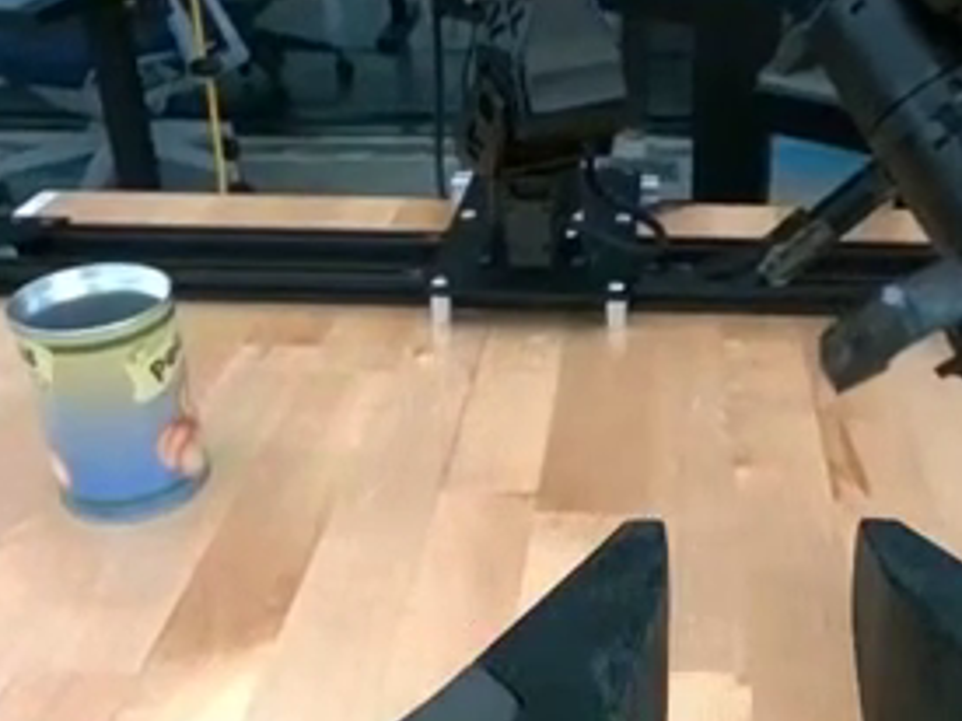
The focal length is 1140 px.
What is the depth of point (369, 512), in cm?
52.5
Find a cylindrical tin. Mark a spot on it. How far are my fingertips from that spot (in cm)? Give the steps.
Where the fingertips would meet: pixel (756, 563), depth ≈ 11.0 cm
Cylindrical tin: pixel (92, 313), depth ≈ 49.1 cm
Forward = object depth - fingertip depth = 49.1 - 11.0 = 38.1 cm
Right of the fingertips ≈ -25.3 cm
Down from the fingertips ≈ -4.2 cm
Distance = √(forward² + right² + down²) = √(38.1² + (-25.3)² + (-4.2)²) = 45.9 cm
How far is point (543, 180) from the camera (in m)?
0.679
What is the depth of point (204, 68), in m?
2.542
